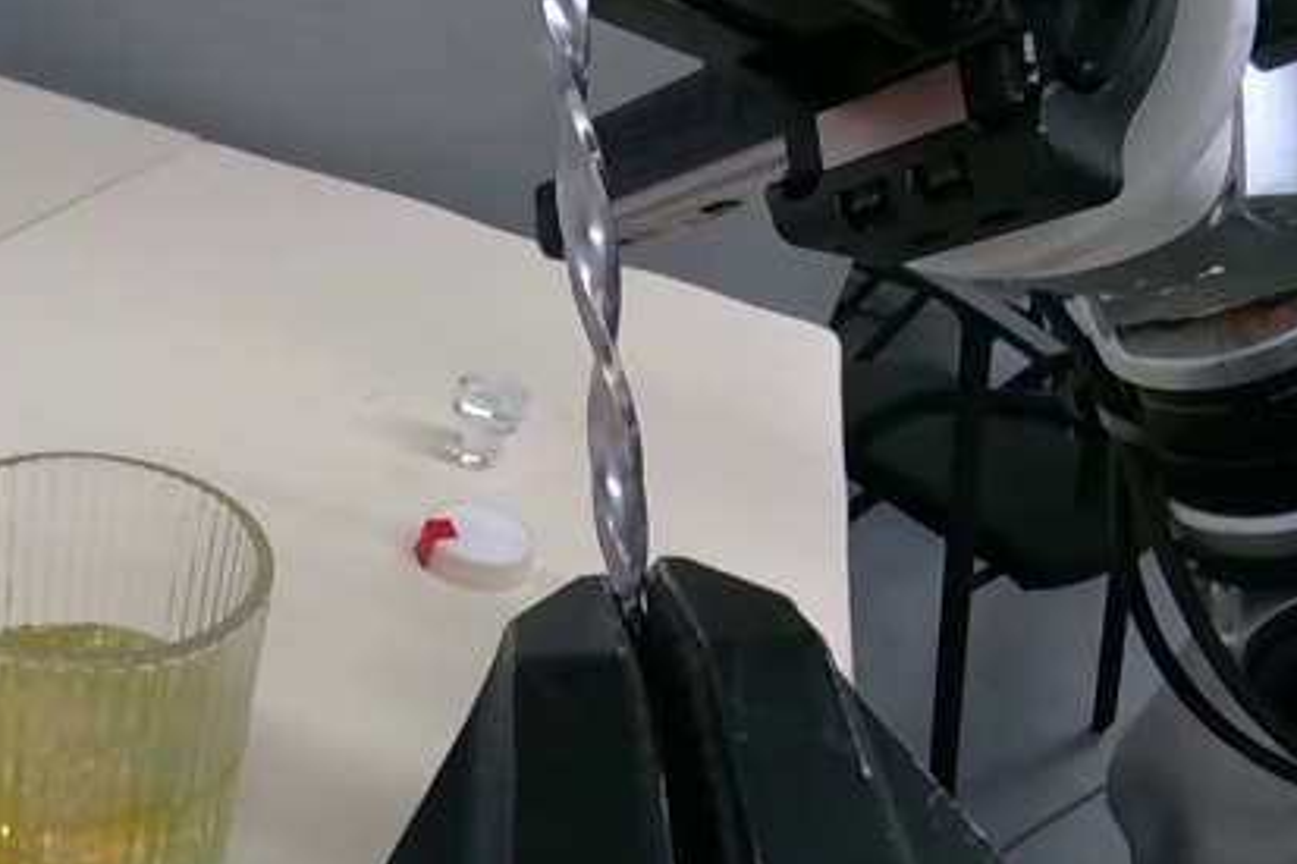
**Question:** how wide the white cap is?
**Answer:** Something like 38 mm.

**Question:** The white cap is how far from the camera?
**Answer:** 421 mm, roughly.

